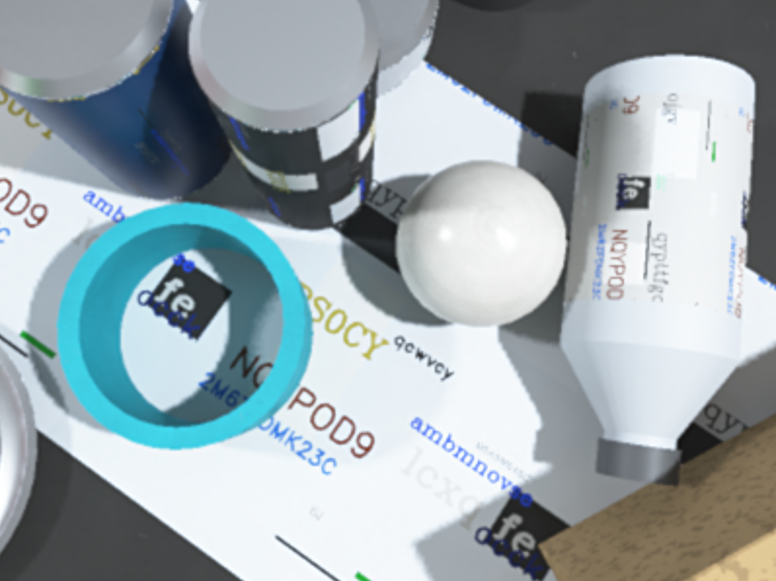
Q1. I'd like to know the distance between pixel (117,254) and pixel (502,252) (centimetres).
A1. 14.5

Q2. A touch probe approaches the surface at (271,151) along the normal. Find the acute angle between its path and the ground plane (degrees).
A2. 0

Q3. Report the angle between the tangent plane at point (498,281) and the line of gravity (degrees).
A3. 54

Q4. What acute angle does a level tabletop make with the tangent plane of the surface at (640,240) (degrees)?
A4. 29

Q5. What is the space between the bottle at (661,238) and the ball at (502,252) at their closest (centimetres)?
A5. 0.4

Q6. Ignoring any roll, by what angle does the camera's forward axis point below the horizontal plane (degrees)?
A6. 82

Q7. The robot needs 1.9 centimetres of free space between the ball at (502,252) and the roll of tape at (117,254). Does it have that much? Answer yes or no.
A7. yes

